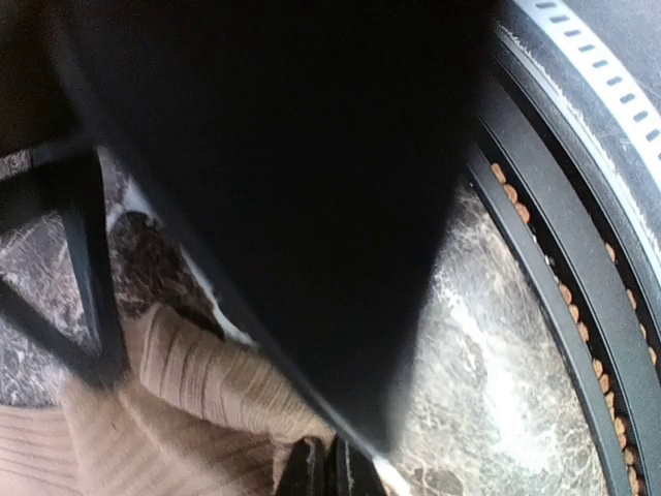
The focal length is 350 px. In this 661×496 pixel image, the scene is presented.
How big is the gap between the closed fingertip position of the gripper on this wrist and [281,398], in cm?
1.8

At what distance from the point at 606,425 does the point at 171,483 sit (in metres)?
0.157

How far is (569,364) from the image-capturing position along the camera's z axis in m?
0.098

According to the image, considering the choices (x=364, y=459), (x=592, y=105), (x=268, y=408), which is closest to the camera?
(x=364, y=459)

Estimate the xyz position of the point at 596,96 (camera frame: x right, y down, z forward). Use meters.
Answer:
(0.125, -0.070, 0.118)

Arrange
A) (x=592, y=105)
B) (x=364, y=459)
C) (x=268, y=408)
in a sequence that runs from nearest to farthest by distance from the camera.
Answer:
(x=364, y=459) < (x=268, y=408) < (x=592, y=105)

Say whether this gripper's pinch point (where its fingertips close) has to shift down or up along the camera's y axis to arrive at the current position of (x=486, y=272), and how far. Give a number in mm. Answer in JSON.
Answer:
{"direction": "up", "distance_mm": 46}

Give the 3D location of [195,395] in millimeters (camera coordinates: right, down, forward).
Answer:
(-39, 45, 99)

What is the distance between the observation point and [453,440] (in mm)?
97

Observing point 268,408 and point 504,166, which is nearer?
point 268,408

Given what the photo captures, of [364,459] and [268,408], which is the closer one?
[364,459]

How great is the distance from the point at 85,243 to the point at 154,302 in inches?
1.27

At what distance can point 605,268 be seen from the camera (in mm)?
104

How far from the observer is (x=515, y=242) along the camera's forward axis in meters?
0.110

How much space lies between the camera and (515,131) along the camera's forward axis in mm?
119

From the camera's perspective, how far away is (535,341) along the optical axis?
10.2cm

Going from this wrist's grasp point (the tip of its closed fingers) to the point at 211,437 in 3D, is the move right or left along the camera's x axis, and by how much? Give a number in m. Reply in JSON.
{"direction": "left", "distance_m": 0.037}

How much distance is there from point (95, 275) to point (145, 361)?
3.4cm

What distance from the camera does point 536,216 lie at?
11.4 centimetres

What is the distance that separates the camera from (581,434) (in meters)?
0.092

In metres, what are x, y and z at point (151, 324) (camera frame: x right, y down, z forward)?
(-0.058, 0.025, 0.109)

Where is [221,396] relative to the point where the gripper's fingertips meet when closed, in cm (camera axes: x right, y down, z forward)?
(-3.3, -1.0, 0.6)

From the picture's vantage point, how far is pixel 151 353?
0.105 m

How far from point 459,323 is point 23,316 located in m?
0.137

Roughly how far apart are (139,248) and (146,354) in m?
0.040

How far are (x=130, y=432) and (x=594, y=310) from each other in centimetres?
17.1
